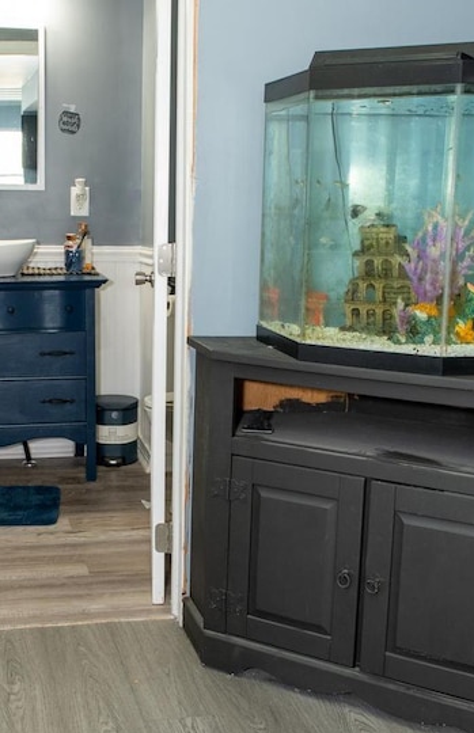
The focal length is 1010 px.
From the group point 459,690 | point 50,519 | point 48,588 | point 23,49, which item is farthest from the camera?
point 23,49

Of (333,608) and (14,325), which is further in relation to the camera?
(14,325)

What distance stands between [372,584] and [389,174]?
39.8 inches

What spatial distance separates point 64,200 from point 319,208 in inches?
106

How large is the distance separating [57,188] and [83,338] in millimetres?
861

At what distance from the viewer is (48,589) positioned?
333 cm

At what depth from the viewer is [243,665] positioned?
277 centimetres

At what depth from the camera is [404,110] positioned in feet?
7.87

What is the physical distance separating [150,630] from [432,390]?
4.04 ft

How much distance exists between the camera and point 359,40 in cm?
295

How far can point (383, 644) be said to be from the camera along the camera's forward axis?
2562mm

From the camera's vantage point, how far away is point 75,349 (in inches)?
180

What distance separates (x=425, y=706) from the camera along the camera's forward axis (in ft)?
8.25

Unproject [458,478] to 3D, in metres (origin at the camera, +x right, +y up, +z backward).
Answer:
(0.52, -0.27, -2.41)

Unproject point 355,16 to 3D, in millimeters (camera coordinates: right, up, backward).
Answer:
(343, 1017, -2942)

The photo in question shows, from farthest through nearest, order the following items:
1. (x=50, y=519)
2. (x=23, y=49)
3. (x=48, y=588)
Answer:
(x=23, y=49) → (x=50, y=519) → (x=48, y=588)

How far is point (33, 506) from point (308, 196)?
2202mm

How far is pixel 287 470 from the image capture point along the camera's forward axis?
2.63 meters

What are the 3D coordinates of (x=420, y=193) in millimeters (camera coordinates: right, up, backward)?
(432, 409, -2395)

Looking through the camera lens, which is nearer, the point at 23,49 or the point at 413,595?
the point at 413,595

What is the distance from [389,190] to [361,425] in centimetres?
66

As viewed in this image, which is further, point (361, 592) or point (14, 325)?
point (14, 325)

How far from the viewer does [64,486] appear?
4.55m
